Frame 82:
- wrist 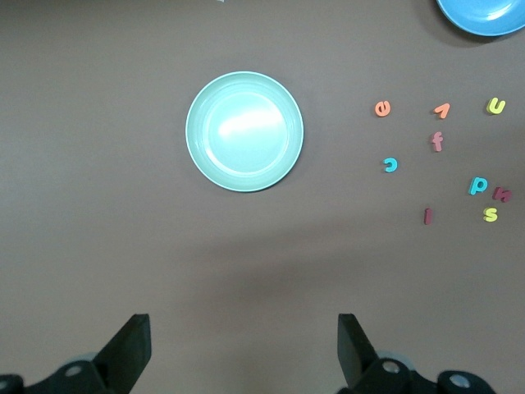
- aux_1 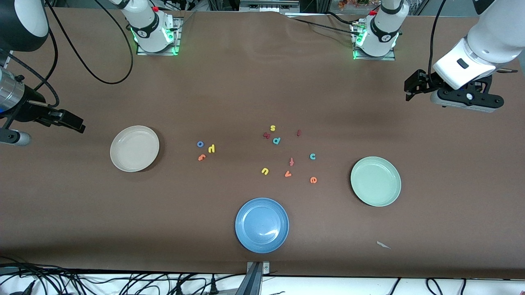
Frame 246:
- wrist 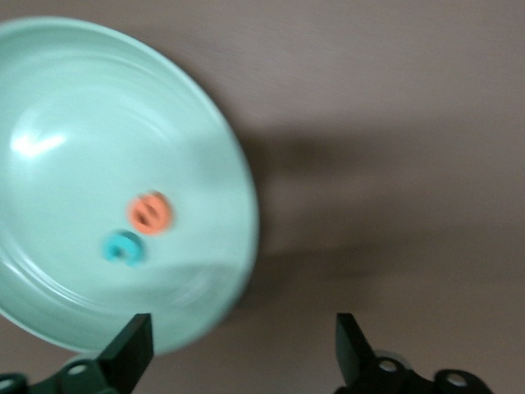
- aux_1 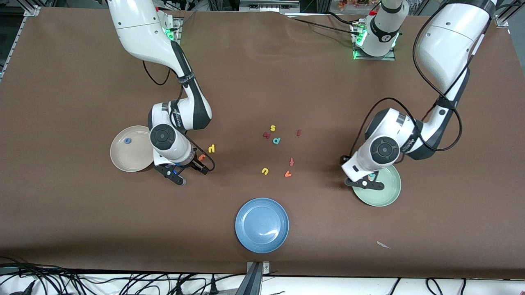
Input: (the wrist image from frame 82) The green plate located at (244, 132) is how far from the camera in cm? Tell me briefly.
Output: Looks like 54.7cm.
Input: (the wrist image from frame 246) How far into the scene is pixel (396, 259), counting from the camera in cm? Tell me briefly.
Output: 19.8cm, roughly.
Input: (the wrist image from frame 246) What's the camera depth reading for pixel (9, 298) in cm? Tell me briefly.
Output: 20.6cm or so.
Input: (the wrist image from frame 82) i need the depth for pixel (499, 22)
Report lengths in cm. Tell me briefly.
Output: The depth is 51.9cm.
